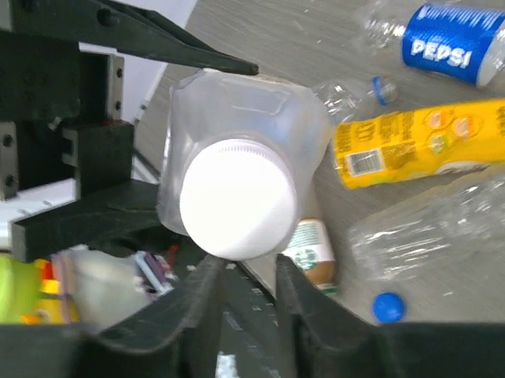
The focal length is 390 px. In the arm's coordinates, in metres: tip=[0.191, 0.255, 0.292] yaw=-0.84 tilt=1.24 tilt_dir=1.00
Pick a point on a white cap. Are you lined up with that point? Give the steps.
White cap: pixel (238, 207)
Where the gripper would land if lowered vertically: (434, 298)
Offset right in the picture ≈ 0.013 m, ignoring height (the point only appears left of the landing spot because of the viewpoint)
Offset up in the picture ≈ 0.015 m
Picture right, in the arm's axes = (cos(yaw), sin(yaw)) = (cos(-0.84), sin(-0.84)) = (0.667, -0.745)
Picture up, in the arm's axes = (-sin(yaw), cos(yaw)) = (0.745, 0.667)
Move = offset right × picture right + offset up × picture up = 0.013 × (0.667, -0.745) + 0.015 × (0.745, 0.667) = (0.020, 0.000) m
Target = tip + move = (0.191, 0.255) + (0.020, 0.000) = (0.211, 0.255) m
Distance to move = √(0.020² + 0.000²) = 0.02000 m
Lined up (within 0.02 m)? 0.02000 ≥ 0.02, so no
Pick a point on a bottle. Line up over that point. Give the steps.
Bottle: pixel (249, 122)
Where the gripper would land if lowered vertically: (434, 298)
Offset right in the picture ≈ 0.008 m, ignoring height (the point only appears left of the landing spot because of the viewpoint)
Offset up in the picture ≈ 0.054 m
Picture right, in the arm's axes = (cos(yaw), sin(yaw)) = (cos(-0.84), sin(-0.84)) = (0.667, -0.745)
Picture up, in the arm's axes = (-sin(yaw), cos(yaw)) = (0.745, 0.667)
Move = offset right × picture right + offset up × picture up = 0.008 × (0.667, -0.745) + 0.054 × (0.745, 0.667) = (0.046, 0.030) m
Target = tip + move = (0.191, 0.255) + (0.046, 0.030) = (0.237, 0.285) m
Distance to move = √(0.046² + 0.030²) = 0.055 m
Lined up already (within 0.02 m)? 0.055 ≥ 0.02, so no
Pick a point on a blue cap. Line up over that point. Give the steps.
Blue cap: pixel (388, 307)
Where the gripper would land if lowered vertically: (434, 298)
Offset right in the picture ≈ -0.040 m
Offset up in the picture ≈ -0.006 m
Picture right, in the arm's axes = (cos(yaw), sin(yaw)) = (cos(-0.84), sin(-0.84)) = (0.667, -0.745)
Picture up, in the arm's axes = (-sin(yaw), cos(yaw)) = (0.745, 0.667)
Move = offset right × picture right + offset up × picture up = -0.040 × (0.667, -0.745) + (-0.006) × (0.745, 0.667) = (-0.031, 0.026) m
Target = tip + move = (0.191, 0.255) + (-0.031, 0.026) = (0.160, 0.281) m
Distance to move = √((-0.031)² + 0.026²) = 0.040 m
Lined up already (within 0.02 m)? 0.040 ≥ 0.02, so no
